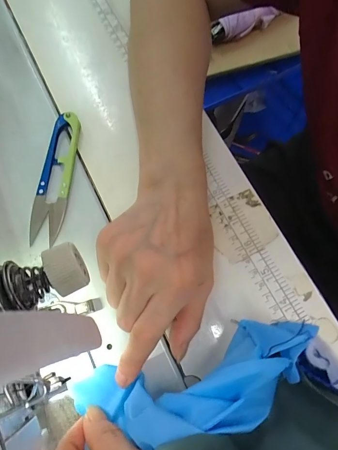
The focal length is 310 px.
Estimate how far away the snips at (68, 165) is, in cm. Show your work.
Endpoints: (76, 115), (49, 247)
Physical size ~ 11.2 cm
Size in the image = sqrt((76 - 49)**2 + (247 - 115)**2) = 135 px
Depth = focal length * physical size / size in the image = 310 * 11.2 / 135 = 25.7 cm
